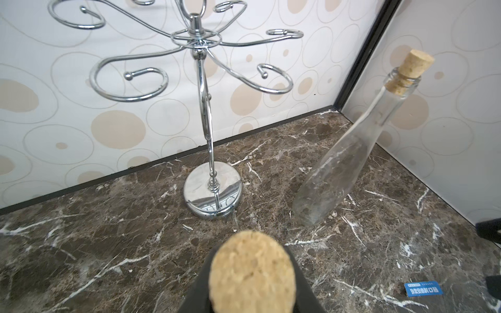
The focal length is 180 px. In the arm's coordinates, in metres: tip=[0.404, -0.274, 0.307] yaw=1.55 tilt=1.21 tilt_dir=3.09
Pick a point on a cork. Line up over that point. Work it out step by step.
Cork: at (246, 258)
Going straight down, the gripper lands at: (248, 254)
Gap right in the picture ≈ -0.003 m
Gap up in the picture ≈ -0.009 m
Picture right, in the arm's axes = (cos(yaw), sin(yaw)) = (cos(1.55), sin(1.55)) = (0.021, 1.000)
Picture up, in the arm's axes = (-sin(yaw), cos(yaw)) = (-1.000, 0.021)
Move = gap right × picture right + gap up × picture up = -0.003 × (0.021, 1.000) + (-0.009) × (-1.000, 0.021) = (0.009, -0.003) m
Target = tip + move = (0.404, -0.274) + (0.009, -0.003) = (0.413, -0.277) m
Distance to move = √(0.009² + (-0.003)²) = 0.009 m
Lined up before the move (within 0.02 m)? 0.009 < 0.02, so yes
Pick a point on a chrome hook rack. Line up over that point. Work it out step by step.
Chrome hook rack: at (213, 191)
Going straight down, the gripper lands at: (248, 254)
Gap right in the picture ≈ -0.062 m
Gap up in the picture ≈ 0.193 m
Picture right, in the arm's axes = (cos(yaw), sin(yaw)) = (cos(1.55), sin(1.55)) = (0.021, 1.000)
Picture up, in the arm's axes = (-sin(yaw), cos(yaw)) = (-1.000, 0.021)
Move = gap right × picture right + gap up × picture up = -0.062 × (0.021, 1.000) + 0.193 × (-1.000, 0.021) = (-0.194, -0.058) m
Target = tip + move = (0.404, -0.274) + (-0.194, -0.058) = (0.210, -0.332) m
Distance to move = √((-0.194)² + (-0.058)²) = 0.202 m
Lined up before the move (within 0.02 m)? 0.202 ≥ 0.02, so no
